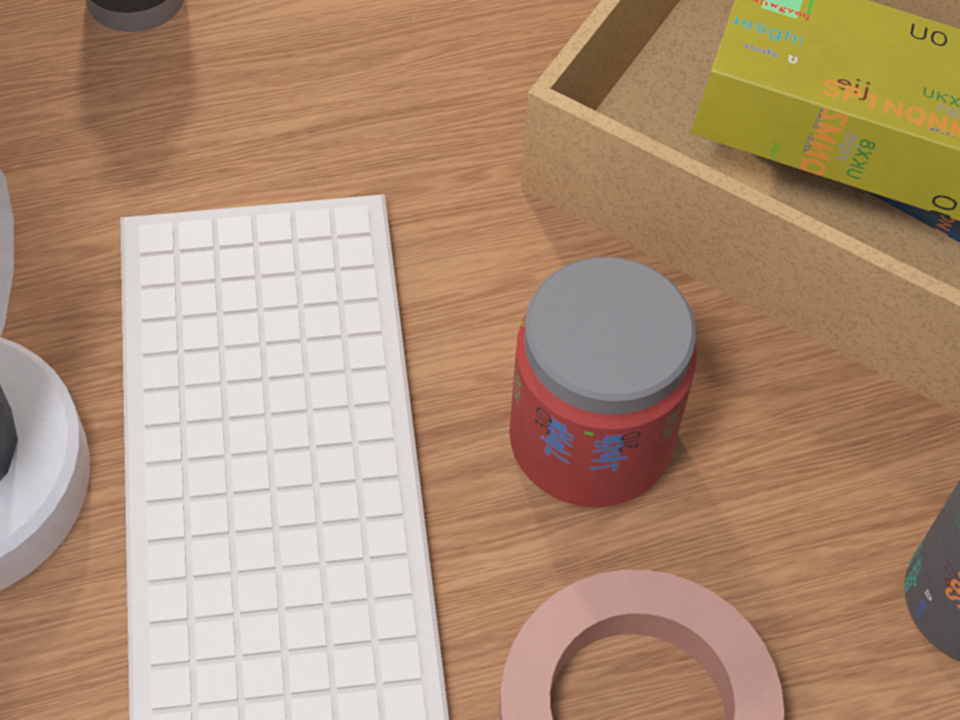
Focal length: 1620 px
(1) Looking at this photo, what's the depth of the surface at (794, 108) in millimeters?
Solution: approximately 733 mm
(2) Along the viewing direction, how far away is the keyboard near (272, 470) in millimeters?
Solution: approximately 722 mm
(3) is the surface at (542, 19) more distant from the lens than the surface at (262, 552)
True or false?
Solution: true
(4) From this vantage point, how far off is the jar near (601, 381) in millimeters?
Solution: approximately 652 mm
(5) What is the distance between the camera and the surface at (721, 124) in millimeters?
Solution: approximately 751 mm
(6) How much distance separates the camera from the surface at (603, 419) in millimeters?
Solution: approximately 662 mm
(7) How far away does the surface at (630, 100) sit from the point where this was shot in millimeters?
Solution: approximately 852 mm
